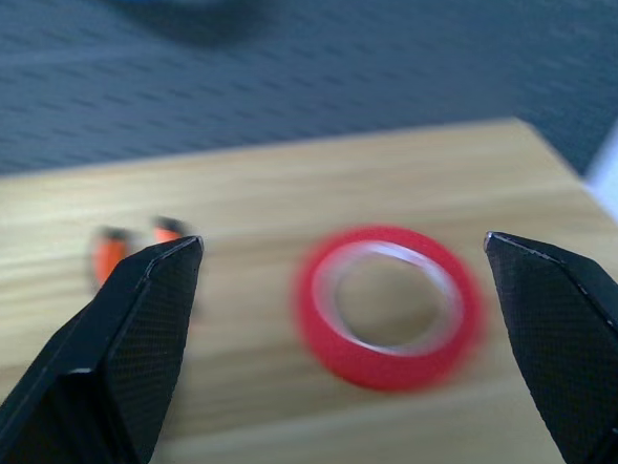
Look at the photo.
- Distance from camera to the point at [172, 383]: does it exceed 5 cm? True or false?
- true
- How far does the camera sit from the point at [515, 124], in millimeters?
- ~386 mm
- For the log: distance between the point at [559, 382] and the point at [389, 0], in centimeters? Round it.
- ~31 cm
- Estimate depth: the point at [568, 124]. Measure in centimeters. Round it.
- ~43 cm
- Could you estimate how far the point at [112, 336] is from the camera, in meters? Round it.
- ~0.06 m
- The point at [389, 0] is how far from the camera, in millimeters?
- ~309 mm
